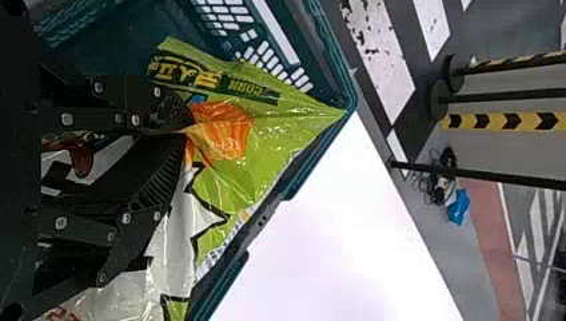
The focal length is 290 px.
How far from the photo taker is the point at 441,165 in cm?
248.6

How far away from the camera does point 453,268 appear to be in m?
3.01

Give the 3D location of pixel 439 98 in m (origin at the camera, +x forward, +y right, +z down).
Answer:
(2.295, 1.249, -0.485)

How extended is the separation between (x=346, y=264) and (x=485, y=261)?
4163 mm

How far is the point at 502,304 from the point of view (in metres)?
4.49

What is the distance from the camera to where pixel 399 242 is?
0.69 metres

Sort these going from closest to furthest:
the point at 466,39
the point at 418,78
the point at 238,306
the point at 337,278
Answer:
the point at 238,306
the point at 337,278
the point at 418,78
the point at 466,39

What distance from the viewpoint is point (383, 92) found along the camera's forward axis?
1883mm

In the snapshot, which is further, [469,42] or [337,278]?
[469,42]

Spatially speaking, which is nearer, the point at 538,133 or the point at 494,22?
the point at 538,133

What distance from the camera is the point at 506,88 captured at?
2398 millimetres

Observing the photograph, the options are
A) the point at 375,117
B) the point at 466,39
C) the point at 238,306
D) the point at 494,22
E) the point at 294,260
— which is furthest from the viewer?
the point at 494,22

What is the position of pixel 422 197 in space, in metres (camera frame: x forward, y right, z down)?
(2.385, 1.152, 0.315)

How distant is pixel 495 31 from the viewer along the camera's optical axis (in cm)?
308.0

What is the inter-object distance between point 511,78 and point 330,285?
9.291 feet

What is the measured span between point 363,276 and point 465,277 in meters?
3.48

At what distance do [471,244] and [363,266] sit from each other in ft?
11.36

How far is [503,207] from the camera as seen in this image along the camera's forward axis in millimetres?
4000

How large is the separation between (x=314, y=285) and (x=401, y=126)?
1.80m

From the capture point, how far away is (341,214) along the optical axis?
0.54 meters

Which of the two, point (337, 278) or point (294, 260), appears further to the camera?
point (337, 278)

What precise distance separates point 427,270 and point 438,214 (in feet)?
6.86

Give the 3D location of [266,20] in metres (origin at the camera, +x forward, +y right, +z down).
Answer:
(0.388, -0.023, -0.186)
